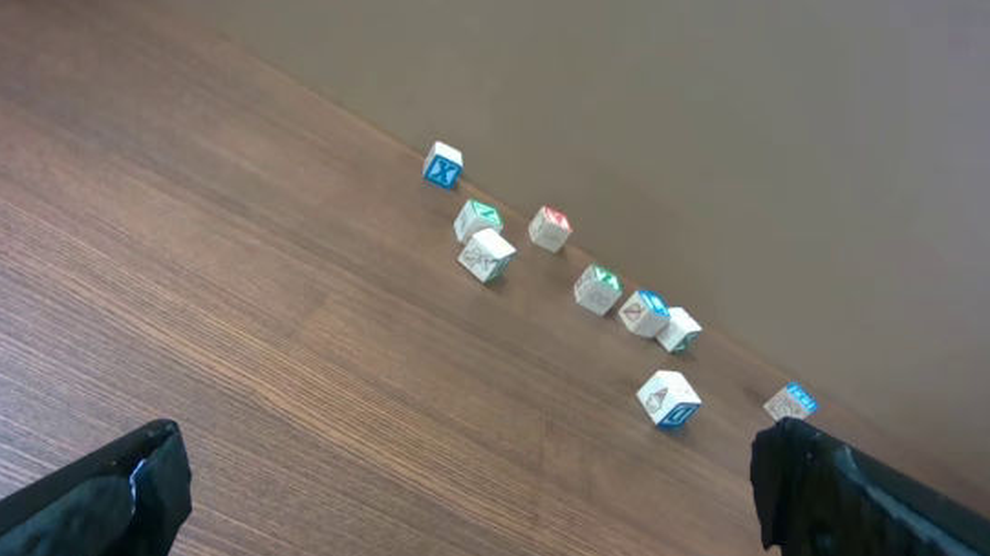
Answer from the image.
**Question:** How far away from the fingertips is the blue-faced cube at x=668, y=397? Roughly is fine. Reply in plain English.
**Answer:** I'd put it at 39 centimeters.

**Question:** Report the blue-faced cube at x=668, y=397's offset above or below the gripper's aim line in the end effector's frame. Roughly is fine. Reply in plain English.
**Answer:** Move 23 centimeters down.

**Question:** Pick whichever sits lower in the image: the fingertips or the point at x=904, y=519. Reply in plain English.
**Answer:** In the image, the point at x=904, y=519 appears lower than the fingertips.

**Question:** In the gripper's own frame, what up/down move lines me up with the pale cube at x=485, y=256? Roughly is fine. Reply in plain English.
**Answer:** Shift 15 centimeters down.

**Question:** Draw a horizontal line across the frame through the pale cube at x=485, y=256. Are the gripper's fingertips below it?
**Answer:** Yes.

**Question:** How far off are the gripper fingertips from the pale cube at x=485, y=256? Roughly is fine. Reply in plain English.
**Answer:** It's 38 centimeters.

